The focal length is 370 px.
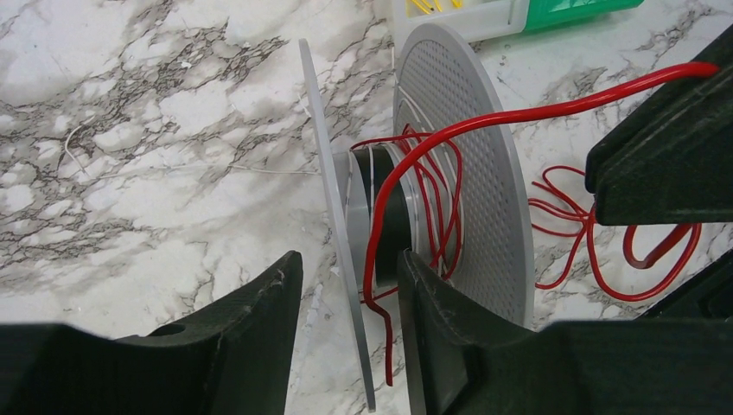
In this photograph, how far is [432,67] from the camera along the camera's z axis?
178 millimetres

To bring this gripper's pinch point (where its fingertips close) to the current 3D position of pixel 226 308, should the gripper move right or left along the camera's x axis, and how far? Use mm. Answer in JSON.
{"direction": "left", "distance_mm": 26}

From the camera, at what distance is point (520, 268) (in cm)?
13.4

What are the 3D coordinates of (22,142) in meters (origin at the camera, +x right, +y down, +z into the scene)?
(-0.286, -0.057, 0.306)

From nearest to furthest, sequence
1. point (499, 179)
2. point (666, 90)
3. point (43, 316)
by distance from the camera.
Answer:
1. point (666, 90)
2. point (499, 179)
3. point (43, 316)

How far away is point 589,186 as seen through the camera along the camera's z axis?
9.5 cm

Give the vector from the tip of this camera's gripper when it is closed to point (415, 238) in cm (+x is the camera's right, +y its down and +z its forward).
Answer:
(3.0, -0.6, 3.8)

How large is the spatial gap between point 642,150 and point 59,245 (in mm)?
379

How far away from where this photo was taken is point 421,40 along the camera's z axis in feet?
0.615

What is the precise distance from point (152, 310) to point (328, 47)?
0.886ft

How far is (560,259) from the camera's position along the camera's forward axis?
1.089 feet

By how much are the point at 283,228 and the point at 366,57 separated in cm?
17.3

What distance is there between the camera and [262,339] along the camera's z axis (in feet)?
0.299

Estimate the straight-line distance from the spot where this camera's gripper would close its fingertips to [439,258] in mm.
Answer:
51

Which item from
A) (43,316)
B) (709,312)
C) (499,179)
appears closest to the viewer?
(499,179)

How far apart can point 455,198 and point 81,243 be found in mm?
302

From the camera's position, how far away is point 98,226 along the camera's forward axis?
0.989 ft

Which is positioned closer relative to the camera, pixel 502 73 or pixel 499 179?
pixel 499 179

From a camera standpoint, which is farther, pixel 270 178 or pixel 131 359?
pixel 270 178

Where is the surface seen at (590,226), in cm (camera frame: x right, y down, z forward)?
(19.9, 1.4, 33.5)

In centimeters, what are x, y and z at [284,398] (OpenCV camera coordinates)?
(-2.7, 5.8, 11.6)

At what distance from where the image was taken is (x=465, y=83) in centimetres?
15.2

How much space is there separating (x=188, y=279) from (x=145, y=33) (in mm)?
221

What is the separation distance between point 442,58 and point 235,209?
216 millimetres

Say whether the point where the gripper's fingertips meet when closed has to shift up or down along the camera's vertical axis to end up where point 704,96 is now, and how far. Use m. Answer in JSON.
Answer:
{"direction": "up", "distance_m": 0.041}

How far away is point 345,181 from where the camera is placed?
0.189 m

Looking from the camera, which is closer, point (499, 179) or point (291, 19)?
point (499, 179)
